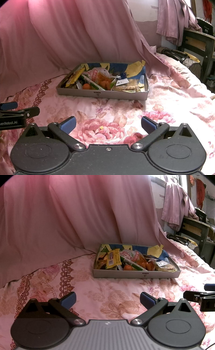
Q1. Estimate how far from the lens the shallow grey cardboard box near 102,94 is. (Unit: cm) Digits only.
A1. 33.9

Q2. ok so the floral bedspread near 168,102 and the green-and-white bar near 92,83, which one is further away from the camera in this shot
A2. green-and-white bar

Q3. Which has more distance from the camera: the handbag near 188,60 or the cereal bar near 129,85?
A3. handbag

